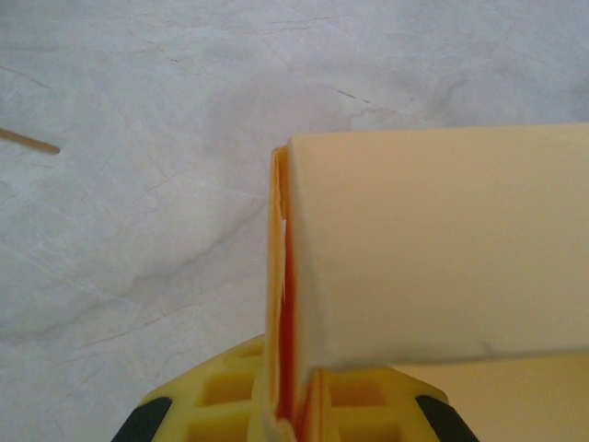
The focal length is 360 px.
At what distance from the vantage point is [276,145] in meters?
0.17

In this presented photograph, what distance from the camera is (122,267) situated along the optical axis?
0.14 meters

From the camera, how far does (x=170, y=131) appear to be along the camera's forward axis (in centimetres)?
17.0

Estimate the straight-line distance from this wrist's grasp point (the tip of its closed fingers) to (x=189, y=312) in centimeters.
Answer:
5.9

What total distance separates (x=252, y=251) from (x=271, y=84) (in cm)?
9.1

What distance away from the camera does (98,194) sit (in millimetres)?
154

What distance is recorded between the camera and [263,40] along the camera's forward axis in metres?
0.20

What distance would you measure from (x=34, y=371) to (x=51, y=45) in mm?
160

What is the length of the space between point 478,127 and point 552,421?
0.13 meters

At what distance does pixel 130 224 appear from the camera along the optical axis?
15.0cm

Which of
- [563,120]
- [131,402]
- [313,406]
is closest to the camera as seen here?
[313,406]

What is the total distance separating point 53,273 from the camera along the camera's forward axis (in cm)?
13.9

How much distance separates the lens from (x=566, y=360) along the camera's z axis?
0.14 metres

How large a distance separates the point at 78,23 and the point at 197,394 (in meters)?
0.21

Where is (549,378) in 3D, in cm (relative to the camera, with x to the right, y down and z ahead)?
(10.0, 6.0, 13.7)

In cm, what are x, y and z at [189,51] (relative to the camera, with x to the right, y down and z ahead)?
(-5.3, -9.1, 19.1)

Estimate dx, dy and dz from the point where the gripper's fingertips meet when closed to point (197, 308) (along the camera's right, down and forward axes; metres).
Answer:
(-0.036, -0.002, 0.045)

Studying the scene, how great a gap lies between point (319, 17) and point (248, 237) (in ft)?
0.47

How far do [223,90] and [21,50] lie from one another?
10.6 centimetres

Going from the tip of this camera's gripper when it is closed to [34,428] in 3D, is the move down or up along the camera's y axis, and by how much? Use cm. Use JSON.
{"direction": "down", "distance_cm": 3.3}

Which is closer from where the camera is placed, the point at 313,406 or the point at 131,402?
the point at 313,406

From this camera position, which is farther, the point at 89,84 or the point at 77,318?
the point at 89,84

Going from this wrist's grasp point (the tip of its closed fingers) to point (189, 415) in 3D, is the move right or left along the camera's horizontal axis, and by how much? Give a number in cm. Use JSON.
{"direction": "left", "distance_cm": 1.7}

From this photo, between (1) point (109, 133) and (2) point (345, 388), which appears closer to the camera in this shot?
(2) point (345, 388)

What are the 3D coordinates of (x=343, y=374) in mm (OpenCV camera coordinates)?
(11, 30, 71)

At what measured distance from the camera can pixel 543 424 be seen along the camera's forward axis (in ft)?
0.43

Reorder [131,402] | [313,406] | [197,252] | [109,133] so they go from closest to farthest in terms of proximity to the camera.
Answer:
[313,406] < [131,402] < [197,252] < [109,133]
